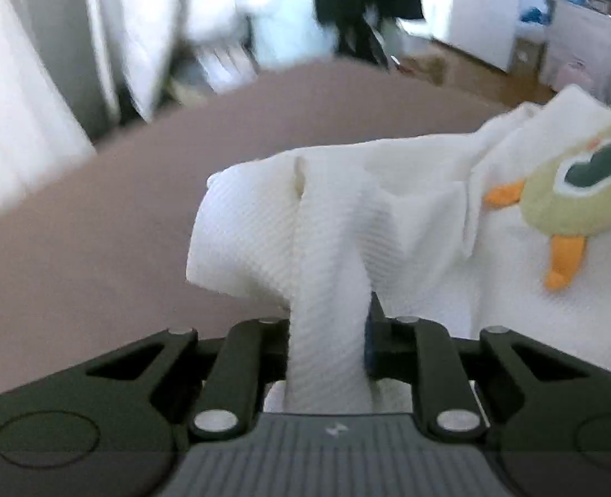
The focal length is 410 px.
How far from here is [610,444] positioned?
48 mm

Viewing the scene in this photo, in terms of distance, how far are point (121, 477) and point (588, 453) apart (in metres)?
0.072

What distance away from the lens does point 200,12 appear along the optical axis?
856 mm

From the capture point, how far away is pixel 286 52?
1025mm

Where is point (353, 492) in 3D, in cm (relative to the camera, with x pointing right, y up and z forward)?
(0.6, -3.4, 5.1)

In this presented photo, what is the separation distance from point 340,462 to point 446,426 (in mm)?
19

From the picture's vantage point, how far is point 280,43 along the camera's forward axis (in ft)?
3.315

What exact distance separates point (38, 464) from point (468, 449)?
6.9 centimetres

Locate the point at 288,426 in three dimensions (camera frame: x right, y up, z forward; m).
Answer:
(-0.003, -0.029, 0.064)

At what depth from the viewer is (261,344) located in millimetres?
94

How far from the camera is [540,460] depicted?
5.0cm

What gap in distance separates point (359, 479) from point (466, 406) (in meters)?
0.025

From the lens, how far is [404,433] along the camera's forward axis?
6.2 centimetres

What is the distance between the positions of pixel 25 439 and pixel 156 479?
2.7cm

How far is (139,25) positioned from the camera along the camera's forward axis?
725 mm

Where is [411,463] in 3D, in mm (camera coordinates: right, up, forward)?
(15, -32, 55)

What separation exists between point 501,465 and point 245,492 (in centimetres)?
3.8

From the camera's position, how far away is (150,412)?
0.066 metres
